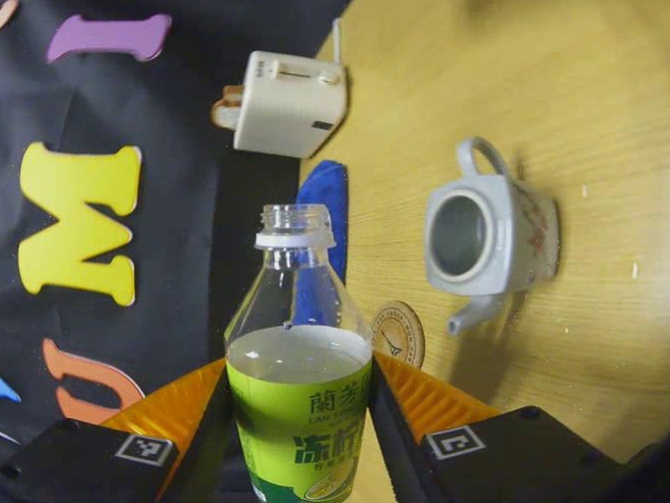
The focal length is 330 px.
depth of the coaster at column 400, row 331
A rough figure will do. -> 26 centimeters
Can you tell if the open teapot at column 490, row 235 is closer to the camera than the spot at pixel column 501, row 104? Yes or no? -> Yes
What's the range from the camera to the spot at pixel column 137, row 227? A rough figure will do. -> 52 centimeters
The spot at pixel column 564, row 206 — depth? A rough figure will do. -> 13 centimeters
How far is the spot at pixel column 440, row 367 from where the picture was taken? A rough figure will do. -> 21 centimeters
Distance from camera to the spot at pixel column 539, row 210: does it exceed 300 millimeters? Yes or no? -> No
